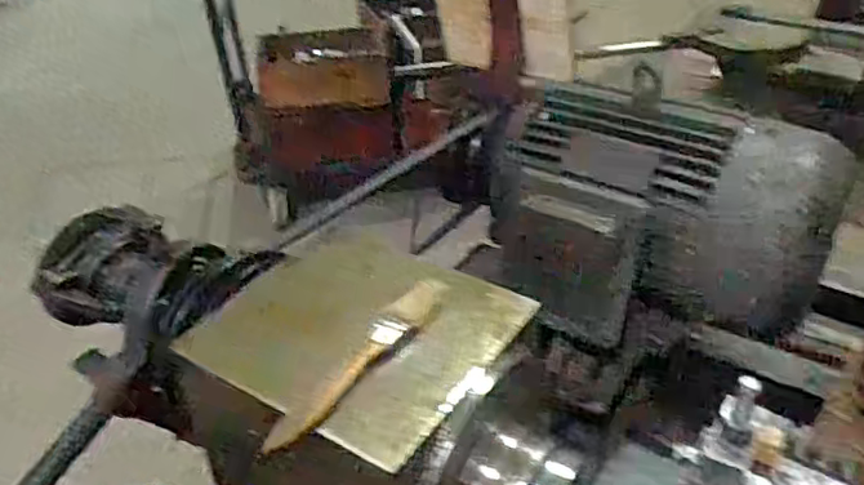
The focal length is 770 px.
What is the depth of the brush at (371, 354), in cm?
43.7
